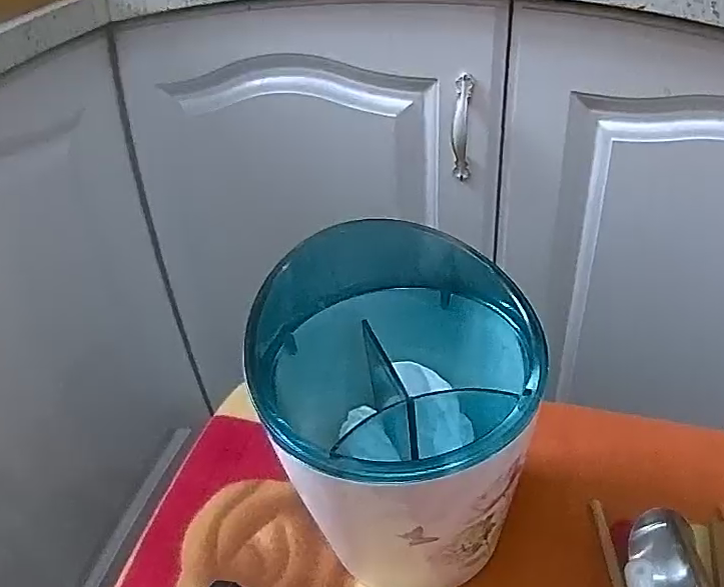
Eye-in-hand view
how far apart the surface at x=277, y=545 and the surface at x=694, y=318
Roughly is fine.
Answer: Somewhere around 495 mm.
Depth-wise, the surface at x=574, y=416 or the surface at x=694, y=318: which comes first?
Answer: Going with the surface at x=574, y=416.
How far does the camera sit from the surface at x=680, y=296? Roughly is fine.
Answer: I'd say 577 mm.
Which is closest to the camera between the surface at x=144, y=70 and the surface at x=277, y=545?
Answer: The surface at x=277, y=545 is in front.
